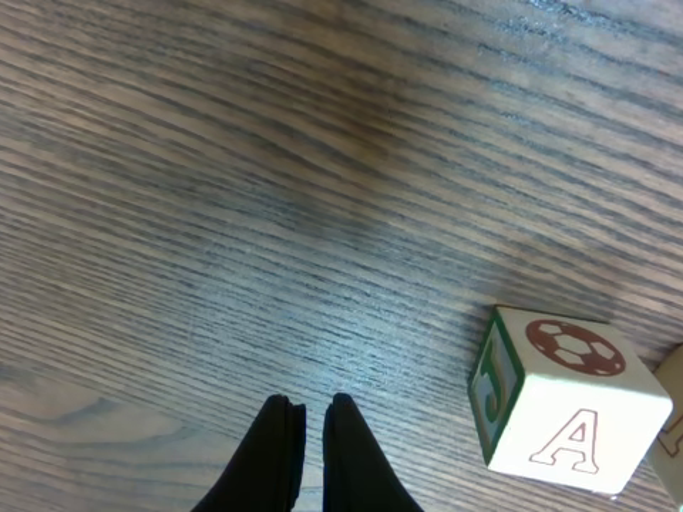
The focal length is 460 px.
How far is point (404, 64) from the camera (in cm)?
10.2
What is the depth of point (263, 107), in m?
0.110
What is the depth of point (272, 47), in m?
0.104
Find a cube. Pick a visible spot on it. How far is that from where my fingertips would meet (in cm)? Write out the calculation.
Where the fingertips would meet: at (293, 420), depth: about 9.5 cm
Cube: at (569, 398), depth: about 9.6 cm
Ahead = object depth - fingertip depth = 9.6 - 9.5 = 0.1 cm
Right of the fingertips: about 5.8 cm
Down from the fingertips: about -0.4 cm
Straight-line distance = sqrt(ahead^2 + right^2 + down^2) = sqrt(0.1^2 + 5.8^2 + (-0.4)^2) = 5.8 cm
